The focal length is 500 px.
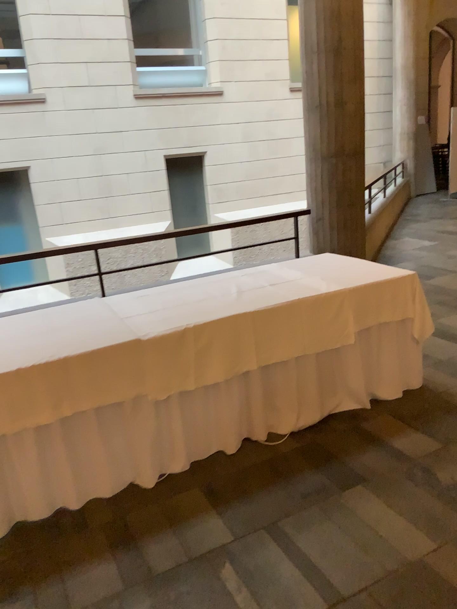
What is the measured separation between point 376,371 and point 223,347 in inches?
41.1

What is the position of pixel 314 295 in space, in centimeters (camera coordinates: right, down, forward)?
(47, -2, 271)

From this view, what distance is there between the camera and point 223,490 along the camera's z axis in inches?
92.5

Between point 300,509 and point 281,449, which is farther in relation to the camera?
point 281,449

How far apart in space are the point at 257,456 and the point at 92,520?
0.84 m

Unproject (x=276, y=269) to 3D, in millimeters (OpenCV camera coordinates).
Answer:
(328, -196, 3402)

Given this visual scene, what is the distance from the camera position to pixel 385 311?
293cm

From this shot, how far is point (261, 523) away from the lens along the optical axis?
6.97ft

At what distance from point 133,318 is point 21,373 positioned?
0.63 m

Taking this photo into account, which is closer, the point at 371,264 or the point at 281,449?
the point at 281,449

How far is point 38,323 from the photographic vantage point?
8.56 ft

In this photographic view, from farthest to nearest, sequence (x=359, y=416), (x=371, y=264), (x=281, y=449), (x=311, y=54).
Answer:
(x=311, y=54) → (x=371, y=264) → (x=359, y=416) → (x=281, y=449)

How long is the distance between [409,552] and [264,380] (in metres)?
1.05

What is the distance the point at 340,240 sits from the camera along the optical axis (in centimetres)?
459

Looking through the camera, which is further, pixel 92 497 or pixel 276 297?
pixel 276 297

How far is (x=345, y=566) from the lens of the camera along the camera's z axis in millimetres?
1874

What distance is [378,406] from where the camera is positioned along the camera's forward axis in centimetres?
299

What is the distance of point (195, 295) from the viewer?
9.50 feet

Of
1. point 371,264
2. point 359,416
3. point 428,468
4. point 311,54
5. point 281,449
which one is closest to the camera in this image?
point 428,468

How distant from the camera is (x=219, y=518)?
7.13 feet

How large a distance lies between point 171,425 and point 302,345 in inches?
31.7

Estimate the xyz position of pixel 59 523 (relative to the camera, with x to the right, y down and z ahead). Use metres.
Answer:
(-0.74, 1.00, 2.22)

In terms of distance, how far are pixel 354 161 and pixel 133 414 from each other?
3139mm
